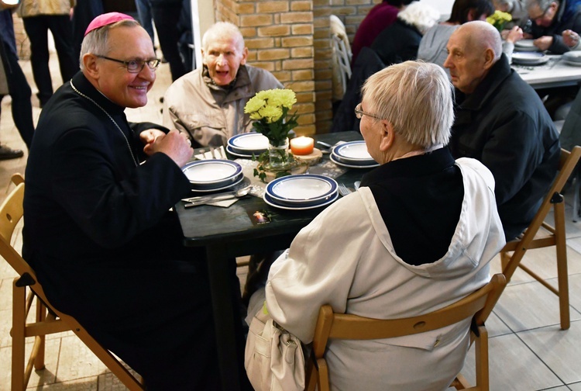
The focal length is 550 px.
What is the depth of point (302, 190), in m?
1.875
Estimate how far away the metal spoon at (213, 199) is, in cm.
187.1
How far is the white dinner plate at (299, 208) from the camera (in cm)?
176.5
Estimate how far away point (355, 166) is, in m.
2.110
